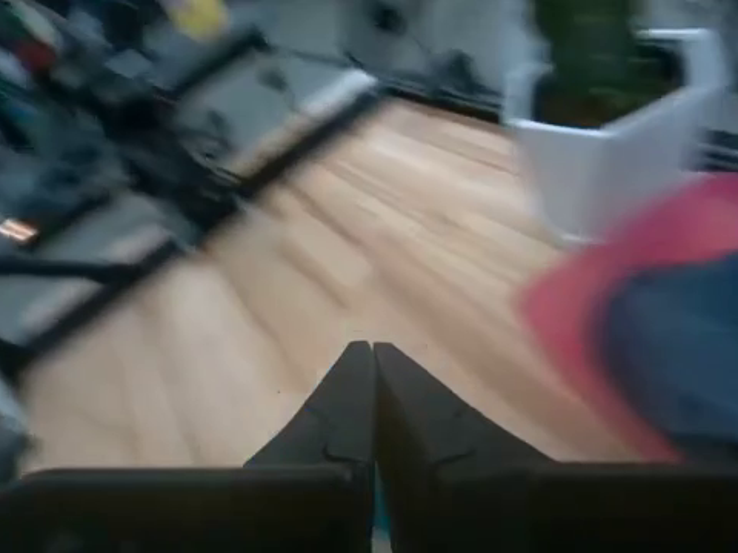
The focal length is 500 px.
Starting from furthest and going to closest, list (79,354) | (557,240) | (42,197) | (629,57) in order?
(42,197), (79,354), (557,240), (629,57)

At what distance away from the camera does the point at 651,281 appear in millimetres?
374

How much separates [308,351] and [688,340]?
13.23 inches

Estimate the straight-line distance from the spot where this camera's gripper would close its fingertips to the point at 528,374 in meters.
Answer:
0.33

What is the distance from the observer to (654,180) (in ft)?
1.28

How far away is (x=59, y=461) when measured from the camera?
536 mm

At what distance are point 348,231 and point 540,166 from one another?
26.9 cm

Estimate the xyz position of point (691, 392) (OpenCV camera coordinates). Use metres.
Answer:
(0.146, 0.053, 0.239)

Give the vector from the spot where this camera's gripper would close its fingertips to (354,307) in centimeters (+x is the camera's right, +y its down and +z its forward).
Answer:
(-1.7, 1.4, 42.1)

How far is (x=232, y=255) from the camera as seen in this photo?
0.69 m

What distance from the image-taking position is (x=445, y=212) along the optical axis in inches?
22.98

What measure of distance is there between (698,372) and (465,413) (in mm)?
225

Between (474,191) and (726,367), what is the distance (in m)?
0.37

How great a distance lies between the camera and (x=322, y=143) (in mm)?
812

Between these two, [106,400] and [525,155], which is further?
[106,400]

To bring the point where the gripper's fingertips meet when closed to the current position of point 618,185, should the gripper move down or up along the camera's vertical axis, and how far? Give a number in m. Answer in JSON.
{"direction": "up", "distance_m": 0.088}

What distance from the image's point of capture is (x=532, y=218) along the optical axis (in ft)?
1.72

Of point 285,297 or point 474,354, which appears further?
point 285,297

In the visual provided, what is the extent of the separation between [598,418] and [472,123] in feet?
1.48

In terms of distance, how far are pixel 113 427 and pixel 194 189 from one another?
36.3 centimetres

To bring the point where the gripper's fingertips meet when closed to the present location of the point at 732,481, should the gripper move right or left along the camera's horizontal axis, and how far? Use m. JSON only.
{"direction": "right", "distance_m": 0.026}

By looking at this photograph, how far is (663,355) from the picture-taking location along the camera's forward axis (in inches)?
10.24

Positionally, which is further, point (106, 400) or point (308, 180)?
point (308, 180)

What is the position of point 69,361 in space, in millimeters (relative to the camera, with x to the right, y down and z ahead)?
(-423, 121, 665)

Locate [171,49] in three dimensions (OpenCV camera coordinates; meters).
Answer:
(-0.456, -0.523, 1.110)

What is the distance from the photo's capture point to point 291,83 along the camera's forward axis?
1431 millimetres

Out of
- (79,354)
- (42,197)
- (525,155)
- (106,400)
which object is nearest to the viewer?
(525,155)
